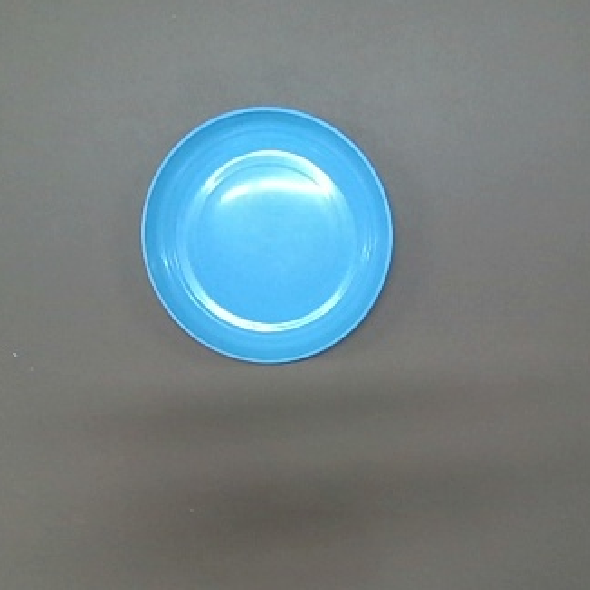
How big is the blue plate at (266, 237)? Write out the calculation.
True size: about 19.8 cm
Edges: (267, 107), (267, 362)
Apparent size = 362 - 107 = 255 px
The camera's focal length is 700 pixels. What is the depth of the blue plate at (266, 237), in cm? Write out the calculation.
Depth = focal length * true size / apparent size = 700 * 19.8 / 255 = 54.4 cm
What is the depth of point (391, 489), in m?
0.617
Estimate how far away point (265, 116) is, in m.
0.537
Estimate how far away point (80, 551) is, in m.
0.628
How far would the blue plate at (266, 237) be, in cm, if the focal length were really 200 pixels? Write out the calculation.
Depth = focal length * true size / apparent size = 200 * 19.8 / 255 = 15.5 cm
